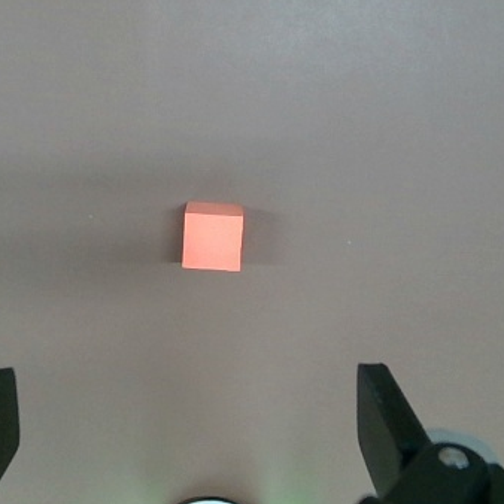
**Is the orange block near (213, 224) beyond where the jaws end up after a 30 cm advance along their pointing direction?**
Yes.

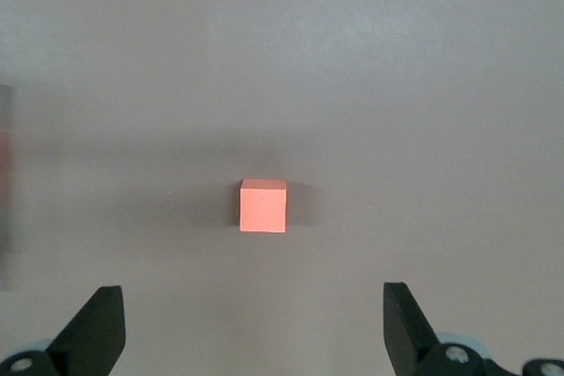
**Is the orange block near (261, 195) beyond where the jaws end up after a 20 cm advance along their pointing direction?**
Yes.

